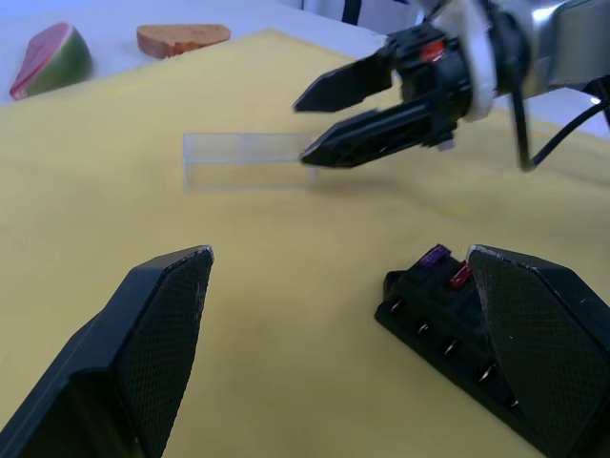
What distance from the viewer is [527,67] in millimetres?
217

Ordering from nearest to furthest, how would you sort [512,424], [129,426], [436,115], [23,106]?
[129,426] < [512,424] < [436,115] < [23,106]

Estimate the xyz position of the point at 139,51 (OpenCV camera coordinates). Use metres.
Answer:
(-0.190, -0.204, 0.431)

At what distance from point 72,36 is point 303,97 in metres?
0.239

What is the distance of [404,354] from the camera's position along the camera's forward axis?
0.179 metres

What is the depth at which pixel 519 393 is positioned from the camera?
7.7cm

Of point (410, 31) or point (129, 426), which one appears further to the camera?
point (410, 31)

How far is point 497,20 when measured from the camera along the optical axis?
0.207 meters

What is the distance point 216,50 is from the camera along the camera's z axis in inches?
18.23

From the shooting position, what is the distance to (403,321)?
0.180 m

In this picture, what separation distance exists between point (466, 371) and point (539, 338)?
0.100 m

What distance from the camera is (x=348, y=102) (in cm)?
26.8

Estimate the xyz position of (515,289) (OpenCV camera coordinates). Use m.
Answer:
(0.045, 0.013, 0.080)

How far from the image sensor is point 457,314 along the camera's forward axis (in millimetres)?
163

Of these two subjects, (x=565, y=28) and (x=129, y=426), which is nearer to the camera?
(x=129, y=426)

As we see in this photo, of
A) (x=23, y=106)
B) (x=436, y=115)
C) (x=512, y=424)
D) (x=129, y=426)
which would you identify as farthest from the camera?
(x=23, y=106)

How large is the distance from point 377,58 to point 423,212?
0.351 ft

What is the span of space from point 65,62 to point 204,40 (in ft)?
0.495

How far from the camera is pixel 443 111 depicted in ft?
0.691

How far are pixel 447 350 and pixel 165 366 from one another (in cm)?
13.4

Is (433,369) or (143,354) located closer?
(143,354)

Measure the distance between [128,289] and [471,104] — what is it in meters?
0.209

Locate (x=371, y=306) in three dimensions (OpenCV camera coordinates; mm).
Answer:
(35, 41, 196)
